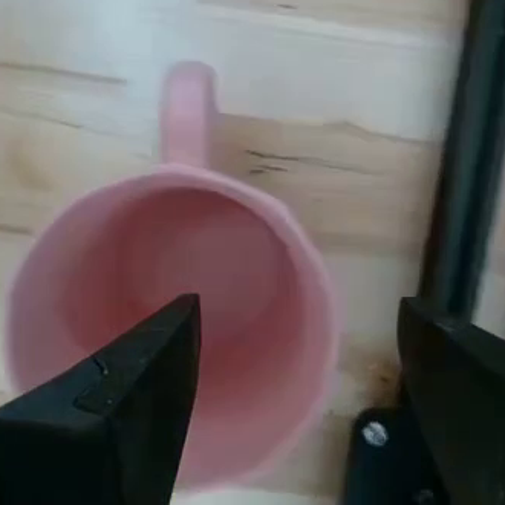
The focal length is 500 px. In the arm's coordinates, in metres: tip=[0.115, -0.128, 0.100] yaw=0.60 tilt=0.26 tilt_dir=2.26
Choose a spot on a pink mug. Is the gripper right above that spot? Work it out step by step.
Pink mug: pixel (244, 306)
Spot straight below the gripper: (284, 250)
Gap right in the image ≈ -0.018 m
Gap up in the image ≈ -0.026 m
Image right, in the arm's axes = (cos(yaw), sin(yaw)) = (cos(0.60), sin(0.60)) = (0.825, 0.565)
Image up, in the arm's axes = (-sin(yaw), cos(yaw)) = (-0.565, 0.825)
Move = gap right × image right + gap up × image up = -0.018 × (0.825, 0.565) + (-0.026) × (-0.565, 0.825) = (0.000, -0.032) m
Goal = tip + move = (0.115, -0.128) + (0.000, -0.032) = (0.115, -0.160) m
Length of the move = √(0.000² + (-0.032)²) = 0.032 m
Lined up (within 0.02 m)? 0.032 ≥ 0.02, so no
